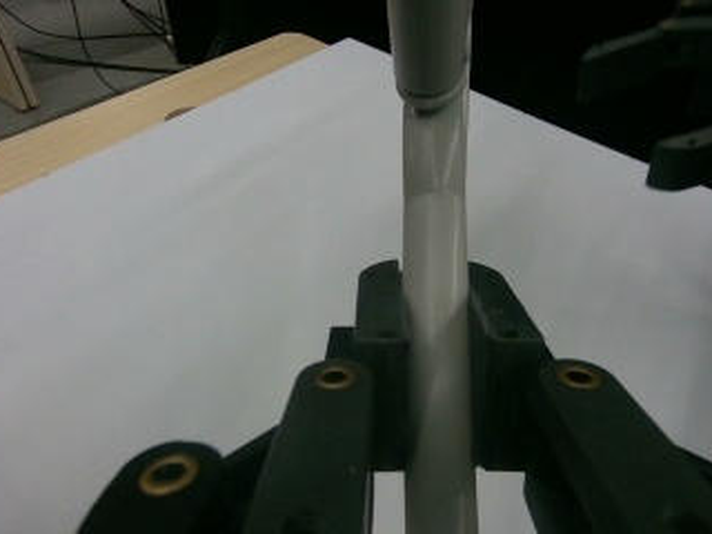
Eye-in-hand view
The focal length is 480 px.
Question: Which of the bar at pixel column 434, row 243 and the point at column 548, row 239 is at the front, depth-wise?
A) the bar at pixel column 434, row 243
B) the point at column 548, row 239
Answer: A

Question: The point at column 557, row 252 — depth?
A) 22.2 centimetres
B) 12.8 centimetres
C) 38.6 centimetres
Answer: C

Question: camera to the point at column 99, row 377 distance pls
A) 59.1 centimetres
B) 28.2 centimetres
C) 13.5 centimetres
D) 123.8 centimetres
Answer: B

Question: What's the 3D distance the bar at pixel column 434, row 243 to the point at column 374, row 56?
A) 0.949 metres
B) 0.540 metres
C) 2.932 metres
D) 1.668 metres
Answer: B

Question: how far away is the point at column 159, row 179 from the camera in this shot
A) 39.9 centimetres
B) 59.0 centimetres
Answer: A

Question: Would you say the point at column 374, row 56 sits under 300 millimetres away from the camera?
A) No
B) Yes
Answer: A

